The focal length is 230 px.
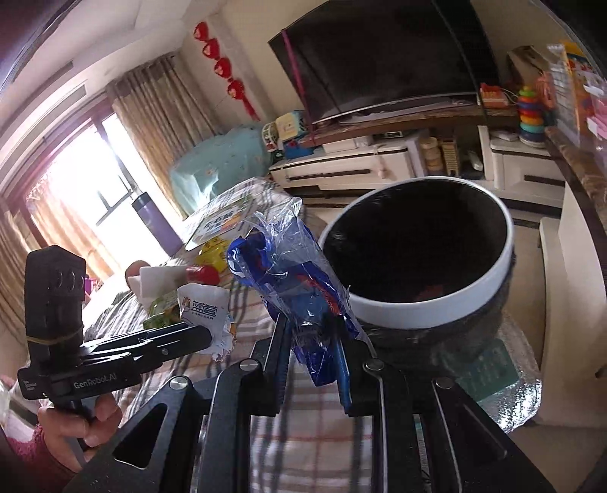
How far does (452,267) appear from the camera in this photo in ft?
0.910

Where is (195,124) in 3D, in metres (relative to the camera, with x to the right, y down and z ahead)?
(-1.266, -1.532, 2.101)

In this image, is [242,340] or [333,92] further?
[333,92]

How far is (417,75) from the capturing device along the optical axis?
2.522 ft

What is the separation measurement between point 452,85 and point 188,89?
2.608 m

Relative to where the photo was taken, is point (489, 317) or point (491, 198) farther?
point (491, 198)

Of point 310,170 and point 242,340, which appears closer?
point 242,340

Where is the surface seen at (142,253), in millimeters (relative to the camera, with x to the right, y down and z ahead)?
(-2655, -98, 3071)

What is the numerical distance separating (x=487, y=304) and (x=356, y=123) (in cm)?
127.1

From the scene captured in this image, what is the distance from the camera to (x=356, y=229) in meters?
0.284

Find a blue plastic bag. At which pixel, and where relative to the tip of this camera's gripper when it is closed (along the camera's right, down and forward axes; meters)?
(288, 277), offset (-0.011, -0.028, -0.012)

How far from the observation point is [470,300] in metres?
0.130

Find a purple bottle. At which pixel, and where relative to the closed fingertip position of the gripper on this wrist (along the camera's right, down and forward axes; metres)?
(155,220), offset (-0.412, -0.143, 0.399)

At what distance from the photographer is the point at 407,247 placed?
312 millimetres

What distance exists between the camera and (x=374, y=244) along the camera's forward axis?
0.301m

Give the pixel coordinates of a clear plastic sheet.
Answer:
(508, 383)

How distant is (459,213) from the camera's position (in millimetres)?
241

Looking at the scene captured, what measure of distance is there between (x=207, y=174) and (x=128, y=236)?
7.655 feet

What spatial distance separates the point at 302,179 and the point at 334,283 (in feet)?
5.143

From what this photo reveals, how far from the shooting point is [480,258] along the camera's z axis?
22.7cm
